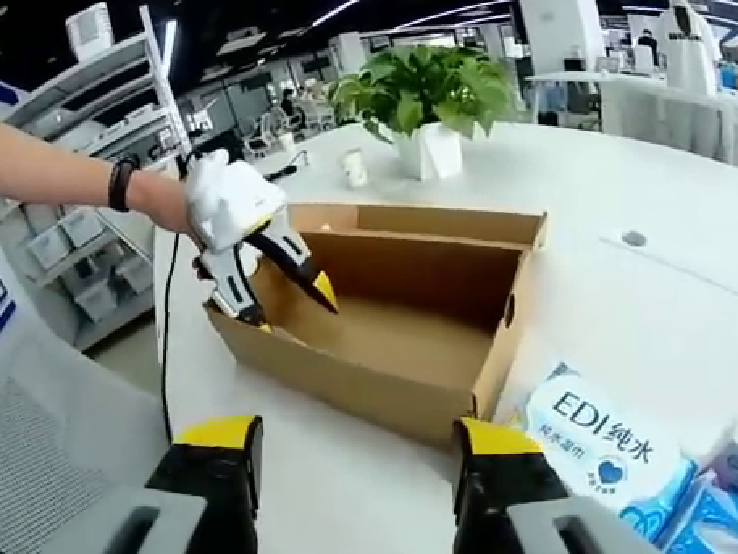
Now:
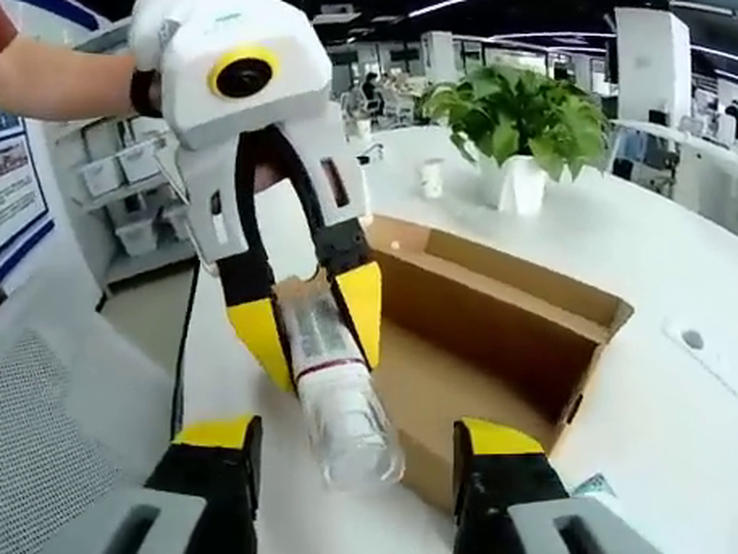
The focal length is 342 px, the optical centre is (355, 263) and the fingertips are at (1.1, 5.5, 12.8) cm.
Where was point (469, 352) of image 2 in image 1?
[411, 300]
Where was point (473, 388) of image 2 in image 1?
[422, 329]
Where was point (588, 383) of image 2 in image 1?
[518, 285]
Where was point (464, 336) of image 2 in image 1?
[402, 286]
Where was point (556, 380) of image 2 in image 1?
[491, 297]
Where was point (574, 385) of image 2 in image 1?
[510, 297]
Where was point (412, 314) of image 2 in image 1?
[355, 282]
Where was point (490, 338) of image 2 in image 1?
[424, 279]
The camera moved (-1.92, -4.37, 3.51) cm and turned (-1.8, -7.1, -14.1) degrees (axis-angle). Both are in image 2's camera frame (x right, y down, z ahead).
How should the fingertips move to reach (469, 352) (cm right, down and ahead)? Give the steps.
In image 1: (411, 300)
Lens distortion: too large to triangulate
Estimated depth ≈ 33.6 cm
Right of the camera ≈ 11.9 cm
Down from the camera ≈ 9.4 cm
Offset = (right, down, depth) - fingertips = (11.9, 9.4, 33.6) - (1.1, 5.5, 12.8) = (10.8, 3.9, 20.8) cm
Between the fingers? no
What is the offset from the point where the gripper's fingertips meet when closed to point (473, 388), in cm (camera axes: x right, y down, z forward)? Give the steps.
In image 1: (422, 329)
Lens distortion: too large to triangulate
Estimated depth ≈ 30.3 cm
Right of the camera ≈ 11.5 cm
Down from the camera ≈ 12.1 cm
Offset = (right, down, depth) - fingertips = (11.5, 12.1, 30.3) - (1.1, 5.5, 12.8) = (10.4, 6.6, 17.5) cm
Between the fingers? no
